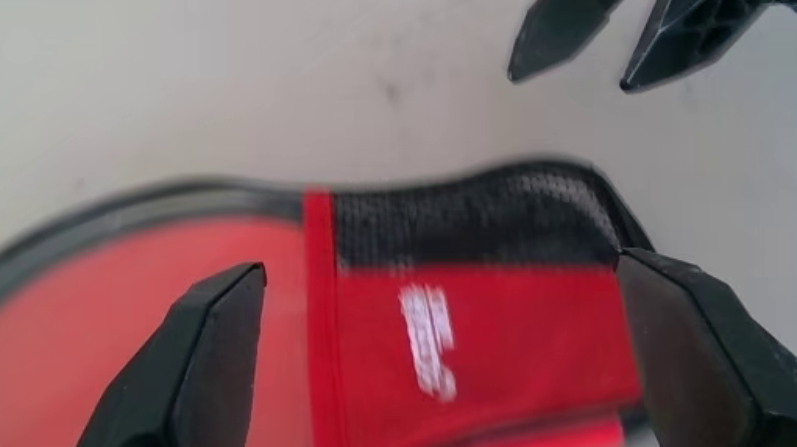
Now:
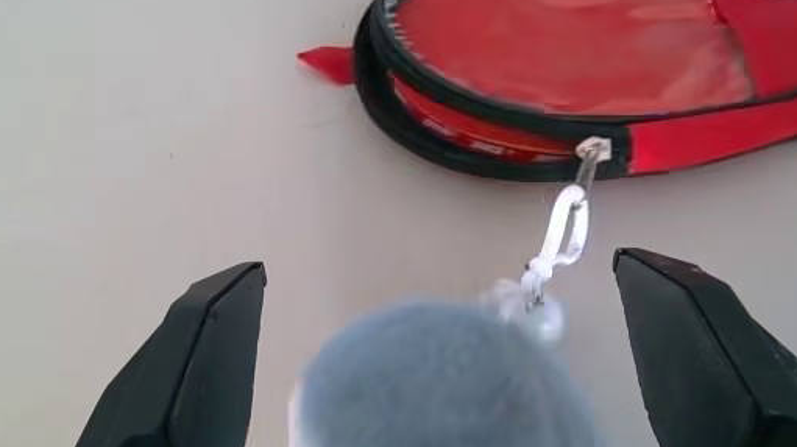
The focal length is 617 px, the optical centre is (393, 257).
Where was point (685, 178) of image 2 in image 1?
hidden
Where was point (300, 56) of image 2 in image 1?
hidden
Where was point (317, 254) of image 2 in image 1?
out of view
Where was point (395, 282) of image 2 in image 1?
out of view
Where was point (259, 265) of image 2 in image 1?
on the gripper
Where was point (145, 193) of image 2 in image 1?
out of view
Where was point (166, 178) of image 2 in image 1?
out of view
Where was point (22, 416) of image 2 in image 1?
out of view
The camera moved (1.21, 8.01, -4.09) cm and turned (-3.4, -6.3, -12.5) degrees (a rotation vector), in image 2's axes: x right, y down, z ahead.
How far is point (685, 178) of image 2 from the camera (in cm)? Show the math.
Same point in image 1: hidden, so can't triangulate
Depth ≈ 25.1 cm
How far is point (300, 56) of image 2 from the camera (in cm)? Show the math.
Same point in image 1: hidden, so can't triangulate
Depth ≈ 30.0 cm
